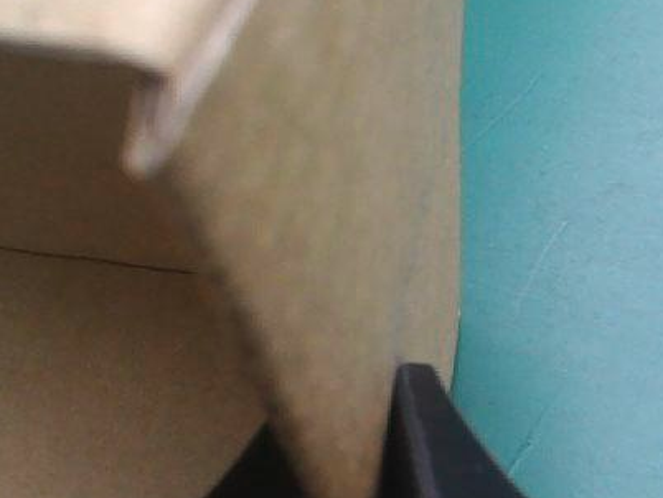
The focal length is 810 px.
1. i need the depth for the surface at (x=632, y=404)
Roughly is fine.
About 211 millimetres
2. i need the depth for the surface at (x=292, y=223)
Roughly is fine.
About 64 millimetres
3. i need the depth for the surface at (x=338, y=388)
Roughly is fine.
About 82 millimetres
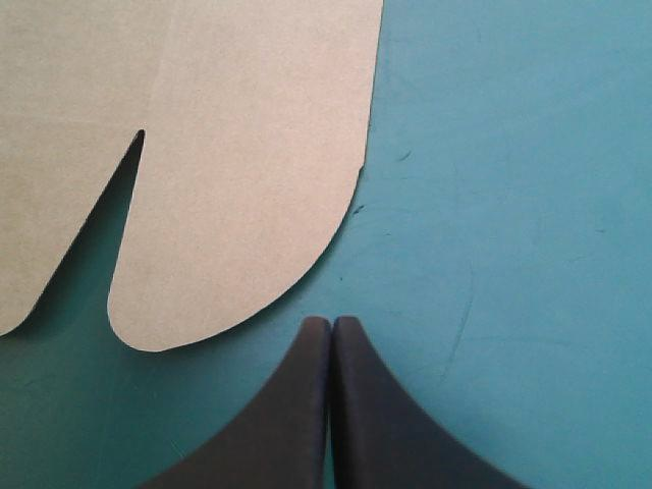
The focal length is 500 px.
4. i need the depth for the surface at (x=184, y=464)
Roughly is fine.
About 64 millimetres
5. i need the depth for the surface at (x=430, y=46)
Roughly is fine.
About 209 millimetres
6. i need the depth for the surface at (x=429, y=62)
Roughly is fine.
About 206 millimetres
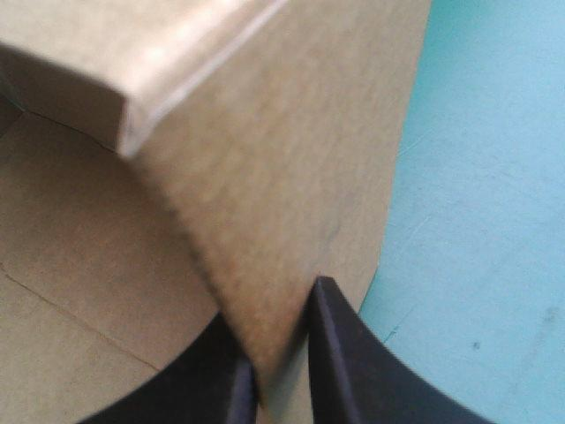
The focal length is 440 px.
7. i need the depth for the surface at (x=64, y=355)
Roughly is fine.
About 219 millimetres
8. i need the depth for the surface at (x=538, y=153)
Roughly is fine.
About 246 millimetres
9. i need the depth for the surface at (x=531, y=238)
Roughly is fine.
About 224 millimetres
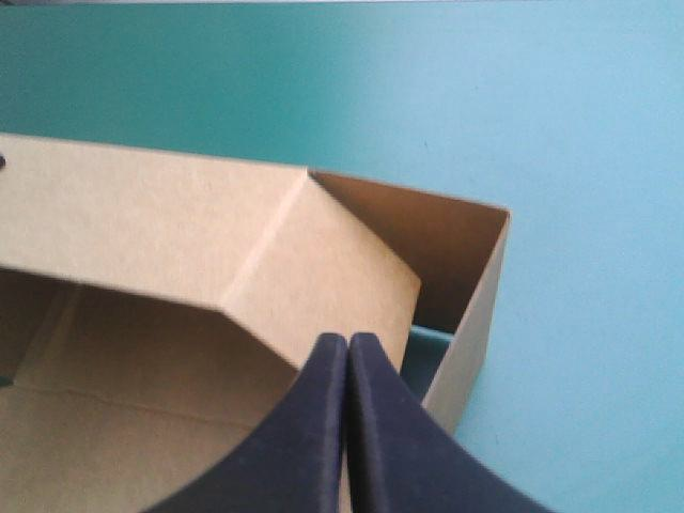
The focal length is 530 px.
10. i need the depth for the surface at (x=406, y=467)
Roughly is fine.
About 69 millimetres
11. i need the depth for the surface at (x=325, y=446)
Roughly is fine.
About 75 millimetres
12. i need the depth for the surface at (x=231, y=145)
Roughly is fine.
About 548 millimetres
